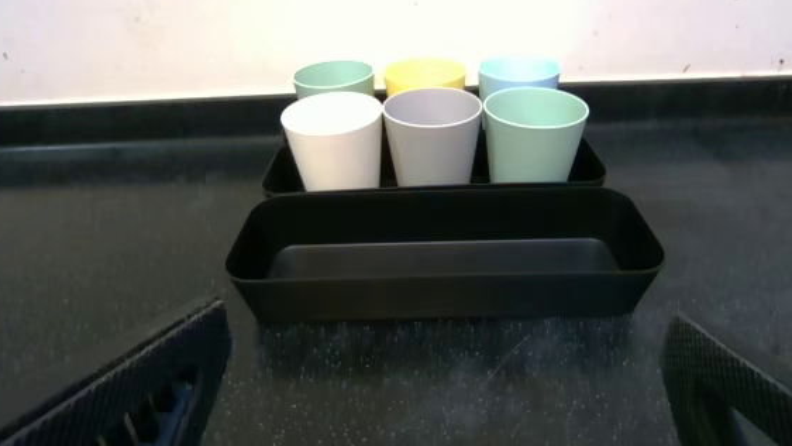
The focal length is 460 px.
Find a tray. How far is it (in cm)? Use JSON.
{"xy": [548, 250], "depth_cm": 34.7}
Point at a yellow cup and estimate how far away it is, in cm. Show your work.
Location: (423, 72)
Opposite edges: (385, 79), (464, 70)
Span in pixels = sqrt((464 - 385)^2 + (79 - 70)^2) = 80 px
True span ≈ 8.4 cm
Depth = focal length * true span / span in pixels = 460 * 8.4 / 80 = 48.3 cm
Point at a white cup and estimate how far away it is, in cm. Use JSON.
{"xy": [333, 120], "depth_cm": 39.1}
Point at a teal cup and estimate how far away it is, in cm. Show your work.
Location: (520, 147)
Opposite edges: (488, 135), (581, 133)
Span in pixels = sqrt((581 - 488)^2 + (135 - 133)^2) = 93 px
True span ≈ 7.1 cm
Depth = focal length * true span / span in pixels = 460 * 7.1 / 93 = 35.1 cm
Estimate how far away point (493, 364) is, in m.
0.265
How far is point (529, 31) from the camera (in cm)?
52.5
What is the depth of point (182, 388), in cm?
8.2
